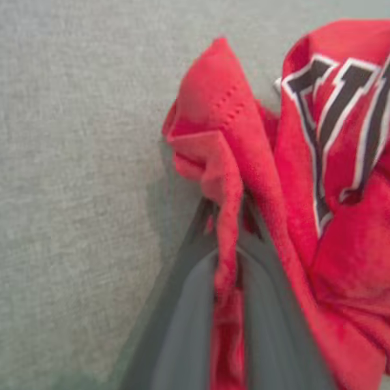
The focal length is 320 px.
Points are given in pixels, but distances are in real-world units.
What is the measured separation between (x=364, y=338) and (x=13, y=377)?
0.111 metres

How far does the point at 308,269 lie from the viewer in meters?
0.110

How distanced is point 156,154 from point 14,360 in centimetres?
8.8

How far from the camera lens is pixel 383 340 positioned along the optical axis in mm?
109

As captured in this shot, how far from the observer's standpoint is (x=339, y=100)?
0.331 ft

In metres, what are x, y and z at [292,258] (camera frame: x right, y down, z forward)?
(0.032, 0.021, 0.105)

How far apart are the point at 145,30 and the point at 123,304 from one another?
14.7cm

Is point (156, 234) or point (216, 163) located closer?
point (216, 163)

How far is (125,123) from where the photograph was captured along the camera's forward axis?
0.145 metres

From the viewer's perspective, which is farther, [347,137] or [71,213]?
[71,213]

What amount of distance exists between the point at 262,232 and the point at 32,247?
77mm

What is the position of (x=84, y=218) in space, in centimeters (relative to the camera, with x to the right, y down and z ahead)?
(-4.0, 0.9, 12.0)

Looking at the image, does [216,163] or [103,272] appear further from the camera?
[103,272]

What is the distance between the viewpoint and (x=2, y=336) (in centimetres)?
9.8

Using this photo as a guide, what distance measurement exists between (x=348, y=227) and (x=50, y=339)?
9.8cm

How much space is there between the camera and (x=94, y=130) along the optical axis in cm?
13.7

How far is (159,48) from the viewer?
176 millimetres

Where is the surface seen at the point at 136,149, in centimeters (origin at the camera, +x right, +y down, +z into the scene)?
(-2.5, -2.0, 14.0)

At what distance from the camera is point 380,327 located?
10.8cm

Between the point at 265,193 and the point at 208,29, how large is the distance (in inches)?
5.80

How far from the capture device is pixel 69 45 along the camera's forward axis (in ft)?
0.507
